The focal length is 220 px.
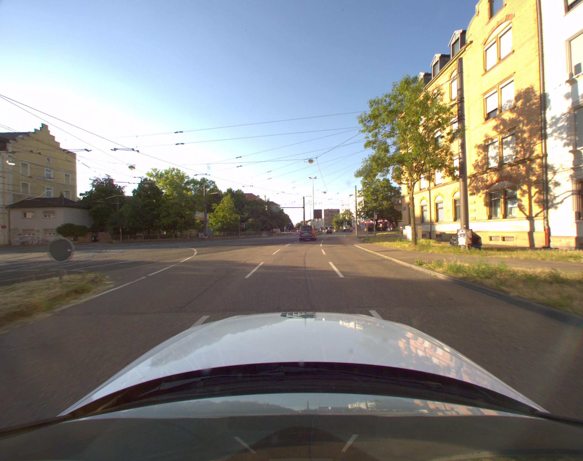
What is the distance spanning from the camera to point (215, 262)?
976 centimetres

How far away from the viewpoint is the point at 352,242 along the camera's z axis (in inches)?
848

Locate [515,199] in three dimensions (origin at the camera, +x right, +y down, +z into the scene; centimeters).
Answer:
(1414, -189, 1405)

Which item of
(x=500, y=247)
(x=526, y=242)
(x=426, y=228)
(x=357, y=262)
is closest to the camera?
(x=357, y=262)

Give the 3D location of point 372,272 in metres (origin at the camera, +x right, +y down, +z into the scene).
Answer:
(2.55, 1.43, 7.24)

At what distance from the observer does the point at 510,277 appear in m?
5.56

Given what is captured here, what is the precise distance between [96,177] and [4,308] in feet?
264

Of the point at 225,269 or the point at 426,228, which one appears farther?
the point at 426,228

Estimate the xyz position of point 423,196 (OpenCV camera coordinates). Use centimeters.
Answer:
(1354, -337, 2309)

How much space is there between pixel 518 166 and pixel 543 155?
131 centimetres

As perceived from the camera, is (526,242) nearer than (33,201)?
Yes

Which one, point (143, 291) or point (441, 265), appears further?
point (441, 265)

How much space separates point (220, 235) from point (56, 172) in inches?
1427

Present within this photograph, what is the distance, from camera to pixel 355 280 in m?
6.23

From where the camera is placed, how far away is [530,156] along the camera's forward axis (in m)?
12.7

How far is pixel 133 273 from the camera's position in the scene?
761 centimetres

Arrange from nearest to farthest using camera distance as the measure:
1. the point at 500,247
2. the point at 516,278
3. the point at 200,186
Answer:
the point at 516,278 → the point at 500,247 → the point at 200,186

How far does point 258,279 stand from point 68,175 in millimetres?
64616

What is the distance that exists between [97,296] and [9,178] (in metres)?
55.7

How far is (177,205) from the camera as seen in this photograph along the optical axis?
40451mm

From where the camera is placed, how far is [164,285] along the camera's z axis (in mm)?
6090

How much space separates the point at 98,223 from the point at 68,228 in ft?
13.4

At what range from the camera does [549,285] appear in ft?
15.9
